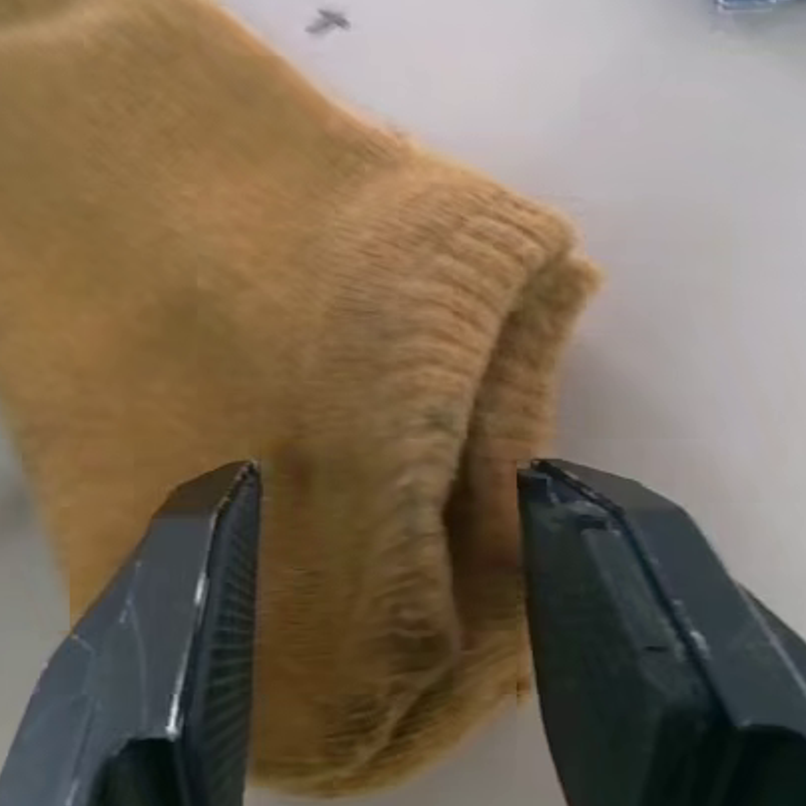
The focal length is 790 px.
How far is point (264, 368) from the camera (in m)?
0.110
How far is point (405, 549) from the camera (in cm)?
8.7
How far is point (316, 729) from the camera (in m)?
0.088
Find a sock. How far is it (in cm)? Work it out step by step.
Position in the image: (194, 272)
Opposite edges: (44, 522), (325, 98)
Size in pixels = sqrt((325 - 44)^2 + (522 - 98)^2) = 509 px
Physical size ≈ 8.0 cm
Depth = focal length * physical size / size in pixels = 790 * 8.0 / 509 = 12.4 cm
